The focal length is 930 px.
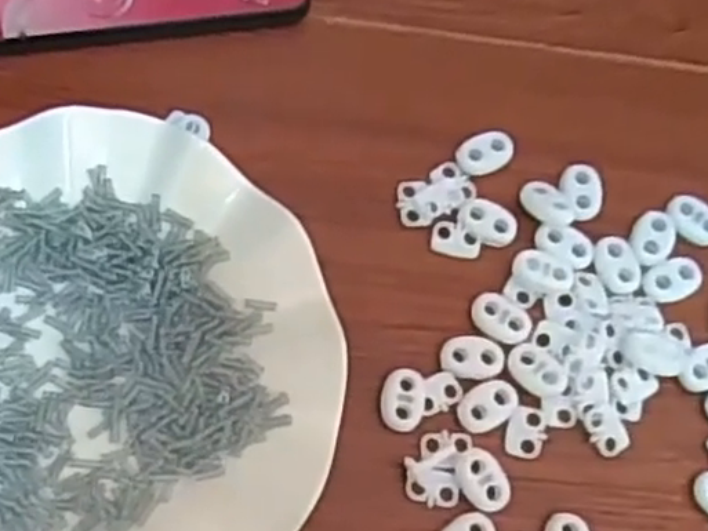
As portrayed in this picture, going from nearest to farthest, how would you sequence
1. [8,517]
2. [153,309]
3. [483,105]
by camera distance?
1. [8,517]
2. [153,309]
3. [483,105]

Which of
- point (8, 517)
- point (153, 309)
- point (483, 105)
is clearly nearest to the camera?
point (8, 517)

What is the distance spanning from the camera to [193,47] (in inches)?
15.05

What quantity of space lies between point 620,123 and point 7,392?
0.260m

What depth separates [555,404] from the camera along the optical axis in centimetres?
35.1

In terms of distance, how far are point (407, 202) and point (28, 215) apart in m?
0.145

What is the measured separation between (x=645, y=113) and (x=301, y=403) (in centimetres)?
18.9

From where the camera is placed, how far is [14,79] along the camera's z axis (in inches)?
14.31

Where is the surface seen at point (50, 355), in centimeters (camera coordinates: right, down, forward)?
(-10.9, 3.2, 32.2)

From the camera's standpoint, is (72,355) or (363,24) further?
(363,24)

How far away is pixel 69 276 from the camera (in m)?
0.329

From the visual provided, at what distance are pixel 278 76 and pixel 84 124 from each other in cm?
8.6

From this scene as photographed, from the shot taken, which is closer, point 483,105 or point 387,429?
point 387,429

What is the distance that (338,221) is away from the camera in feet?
1.198

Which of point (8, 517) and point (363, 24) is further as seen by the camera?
point (363, 24)

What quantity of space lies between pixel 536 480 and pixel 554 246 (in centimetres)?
8.9

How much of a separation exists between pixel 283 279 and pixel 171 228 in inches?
1.78

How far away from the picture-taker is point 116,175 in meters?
0.339

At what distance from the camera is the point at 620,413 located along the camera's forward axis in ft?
1.155

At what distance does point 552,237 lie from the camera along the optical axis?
0.371 metres

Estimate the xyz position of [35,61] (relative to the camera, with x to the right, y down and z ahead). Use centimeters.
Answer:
(-12.9, -8.3, 36.7)

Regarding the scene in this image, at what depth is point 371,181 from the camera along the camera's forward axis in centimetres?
37.3

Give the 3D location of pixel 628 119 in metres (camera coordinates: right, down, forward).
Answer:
(0.107, -0.058, 0.398)
